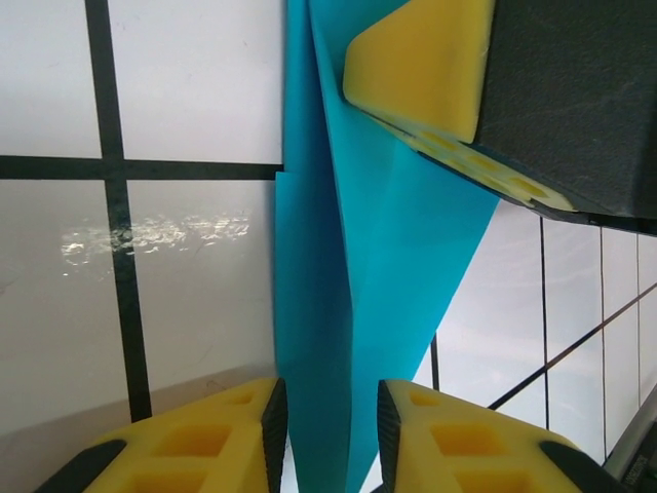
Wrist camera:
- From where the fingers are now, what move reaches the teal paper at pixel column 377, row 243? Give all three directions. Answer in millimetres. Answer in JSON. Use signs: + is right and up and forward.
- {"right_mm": 14, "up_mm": 19, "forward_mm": 41}
